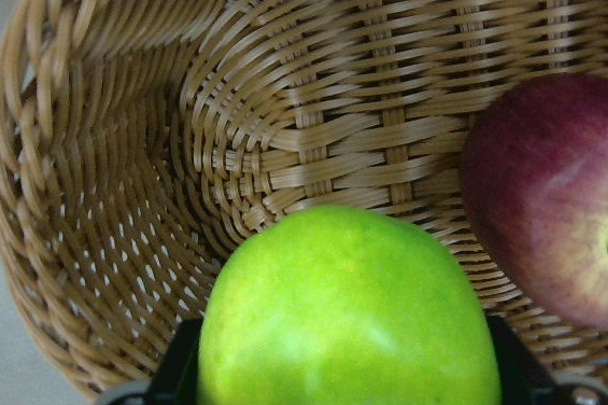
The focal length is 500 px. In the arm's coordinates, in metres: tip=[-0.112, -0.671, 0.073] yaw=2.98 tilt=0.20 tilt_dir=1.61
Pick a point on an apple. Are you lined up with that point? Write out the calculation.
Apple: pixel (340, 310)
Where the gripper would land: (322, 243)
Offset right in the picture ~ -0.005 m, ignoring height (the point only appears right of the landing spot because of the viewpoint)
Offset up in the picture ~ 0.042 m, ignoring height (the point only appears below the landing spot because of the viewpoint)
Picture right, in the arm's axes = (cos(yaw), sin(yaw)) = (cos(2.98), sin(2.98)) = (-0.987, 0.161)
Picture up, in the arm's axes = (-sin(yaw), cos(yaw)) = (-0.161, -0.987)
Move = offset right * picture right + offset up * picture up = -0.005 * (-0.987, 0.161) + 0.042 * (-0.161, -0.987) = (-0.002, -0.042) m
Goal = tip + move = (-0.112, -0.671) + (-0.002, -0.042) = (-0.114, -0.713) m
Length of the move = sqrt((-0.002)**2 + (-0.042)**2) = 0.042 m
Lined up (within 0.02 m)? 0.042 >= 0.02, so no
